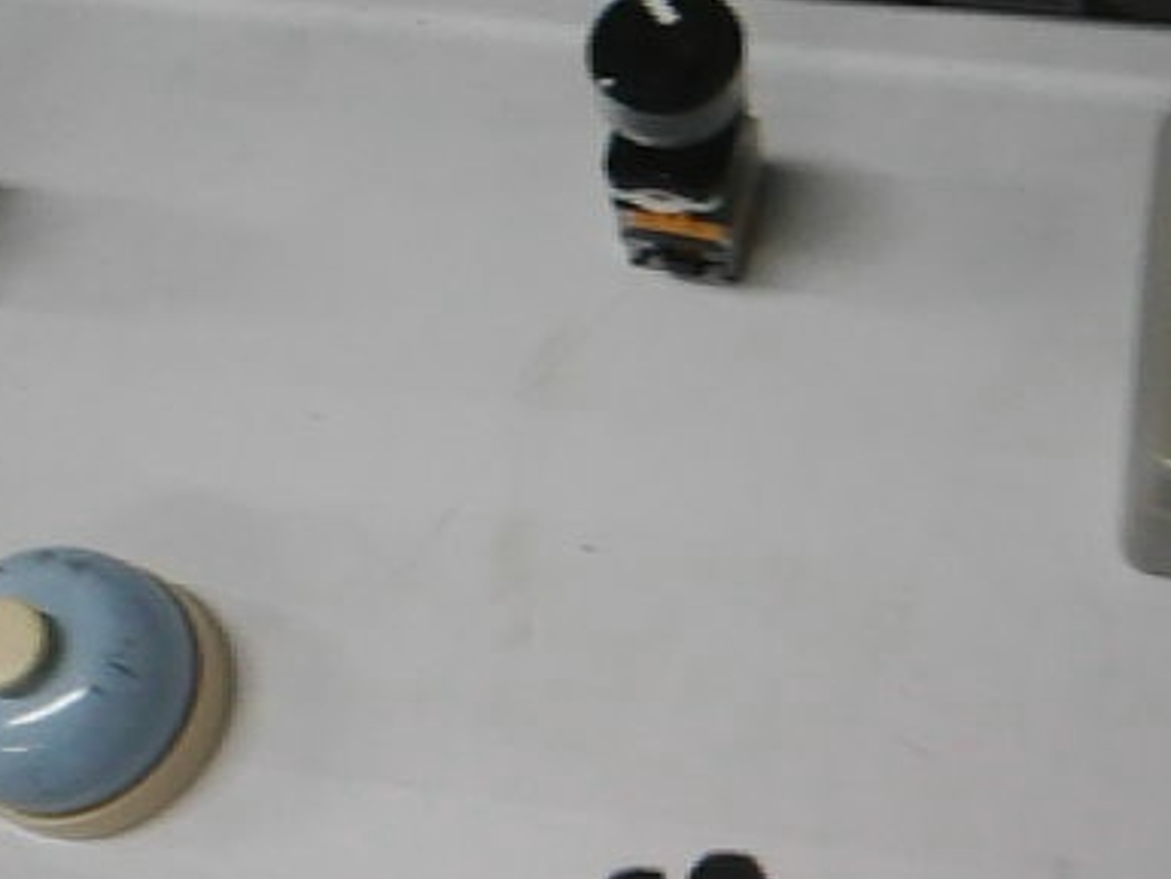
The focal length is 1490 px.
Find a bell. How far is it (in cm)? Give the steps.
Position in the image: (59, 685)
Edges: (7, 819), (134, 566)
Apparent size = sqrt((134 - 7)^2 + (819 - 566)^2) = 283 px
Real size ≈ 6.0 cm
Distance = focal length * real size / apparent size = 1490 * 6.0 / 283 = 31.6 cm
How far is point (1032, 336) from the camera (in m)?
0.359
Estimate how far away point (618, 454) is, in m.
0.358
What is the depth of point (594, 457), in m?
0.358
